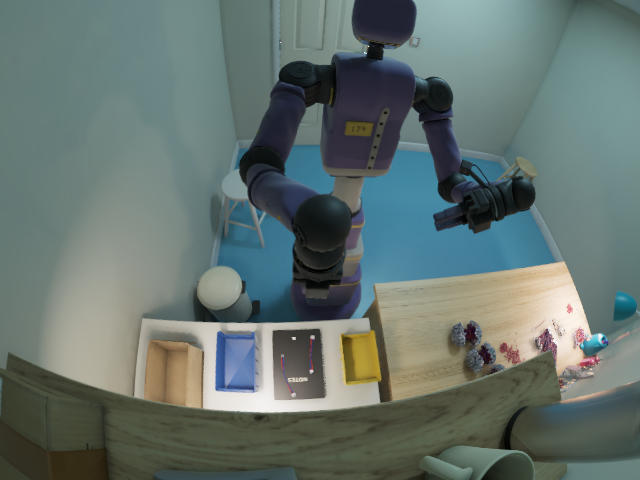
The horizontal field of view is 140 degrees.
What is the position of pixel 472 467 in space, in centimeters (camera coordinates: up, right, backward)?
(-19.5, 13.1, -13.6)

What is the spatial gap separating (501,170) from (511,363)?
9.248 feet

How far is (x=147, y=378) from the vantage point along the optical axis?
522 millimetres

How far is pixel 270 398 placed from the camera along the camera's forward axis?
0.634 metres

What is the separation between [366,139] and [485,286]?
0.790 metres

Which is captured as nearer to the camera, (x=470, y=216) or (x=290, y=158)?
(x=470, y=216)

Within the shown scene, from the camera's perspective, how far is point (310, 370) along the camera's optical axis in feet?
2.207

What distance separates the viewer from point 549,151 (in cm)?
191.0

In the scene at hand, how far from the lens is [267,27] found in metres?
1.512

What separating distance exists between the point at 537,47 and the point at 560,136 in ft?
3.098

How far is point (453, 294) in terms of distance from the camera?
90.1 cm

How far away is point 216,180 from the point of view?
1.782 m

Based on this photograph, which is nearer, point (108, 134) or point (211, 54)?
point (108, 134)

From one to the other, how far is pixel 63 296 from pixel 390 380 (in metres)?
0.945

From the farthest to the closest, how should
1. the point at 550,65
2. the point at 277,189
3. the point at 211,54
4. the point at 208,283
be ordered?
the point at 550,65 → the point at 211,54 → the point at 208,283 → the point at 277,189

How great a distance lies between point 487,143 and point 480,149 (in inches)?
4.75

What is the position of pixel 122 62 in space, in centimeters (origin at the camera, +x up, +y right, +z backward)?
(57.9, -64.4, -54.0)

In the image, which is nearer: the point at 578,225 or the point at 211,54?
the point at 211,54

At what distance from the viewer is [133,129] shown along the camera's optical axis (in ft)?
2.293

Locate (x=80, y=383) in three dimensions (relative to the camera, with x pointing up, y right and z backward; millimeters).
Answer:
(-188, -313, -202)

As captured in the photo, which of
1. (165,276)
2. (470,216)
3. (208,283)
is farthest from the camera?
(208,283)

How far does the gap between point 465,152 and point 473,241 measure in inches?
51.06

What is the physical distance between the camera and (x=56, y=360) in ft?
1.088
